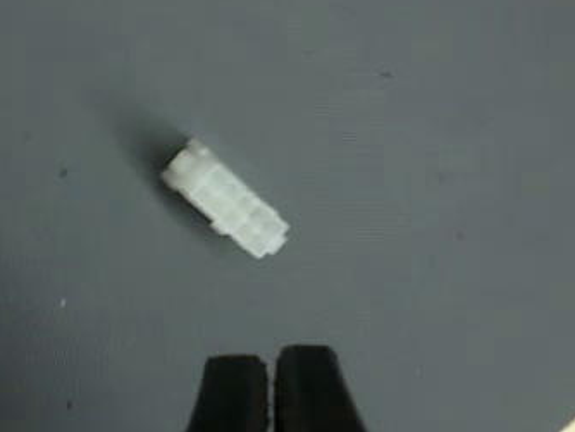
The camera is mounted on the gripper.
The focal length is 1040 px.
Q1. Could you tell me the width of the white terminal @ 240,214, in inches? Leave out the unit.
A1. 0.5

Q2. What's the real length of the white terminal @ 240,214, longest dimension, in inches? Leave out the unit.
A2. 1.3

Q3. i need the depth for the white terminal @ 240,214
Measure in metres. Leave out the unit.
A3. 0.244

